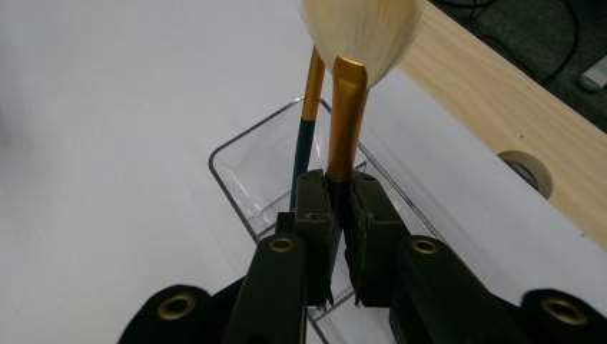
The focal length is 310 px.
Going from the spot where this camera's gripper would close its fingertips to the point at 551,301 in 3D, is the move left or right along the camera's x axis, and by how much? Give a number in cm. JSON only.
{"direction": "right", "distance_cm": 3.6}

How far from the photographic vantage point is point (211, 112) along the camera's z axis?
26.9cm

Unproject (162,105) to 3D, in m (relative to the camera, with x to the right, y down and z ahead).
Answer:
(-0.125, -0.061, 0.277)

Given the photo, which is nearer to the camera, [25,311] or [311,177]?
[311,177]

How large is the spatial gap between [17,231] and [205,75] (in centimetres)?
19.8

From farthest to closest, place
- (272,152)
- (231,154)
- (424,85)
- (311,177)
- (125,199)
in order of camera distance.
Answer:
(424,85) > (125,199) > (272,152) > (231,154) > (311,177)

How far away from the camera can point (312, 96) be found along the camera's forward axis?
0.466 feet

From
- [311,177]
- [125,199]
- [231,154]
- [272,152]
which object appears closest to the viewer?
[311,177]

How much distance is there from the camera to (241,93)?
10.75 inches

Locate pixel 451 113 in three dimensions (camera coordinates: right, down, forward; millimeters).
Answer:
(138, -55, 285)

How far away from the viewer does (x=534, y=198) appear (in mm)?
226

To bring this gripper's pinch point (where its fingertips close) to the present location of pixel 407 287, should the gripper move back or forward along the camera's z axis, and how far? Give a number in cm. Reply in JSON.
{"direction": "back", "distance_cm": 4.6}

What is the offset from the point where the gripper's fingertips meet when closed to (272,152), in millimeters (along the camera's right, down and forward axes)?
(-26, -20, 69)

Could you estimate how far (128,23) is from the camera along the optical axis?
318 mm

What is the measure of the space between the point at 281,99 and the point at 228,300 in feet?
0.73

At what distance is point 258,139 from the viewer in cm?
15.5

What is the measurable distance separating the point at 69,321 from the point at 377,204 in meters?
0.25

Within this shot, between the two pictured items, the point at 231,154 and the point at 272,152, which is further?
the point at 272,152

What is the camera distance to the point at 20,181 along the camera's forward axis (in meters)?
0.26

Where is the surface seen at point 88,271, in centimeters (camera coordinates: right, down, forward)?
(-15.9, 7.3, 22.9)

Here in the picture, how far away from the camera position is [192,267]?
0.22 metres

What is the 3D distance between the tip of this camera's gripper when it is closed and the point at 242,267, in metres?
0.13

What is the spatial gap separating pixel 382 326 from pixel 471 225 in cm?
9.6

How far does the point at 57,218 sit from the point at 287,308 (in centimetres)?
27.3

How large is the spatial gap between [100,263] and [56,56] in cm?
22.4

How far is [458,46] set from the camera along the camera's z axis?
1.026ft

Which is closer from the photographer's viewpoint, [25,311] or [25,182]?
[25,311]
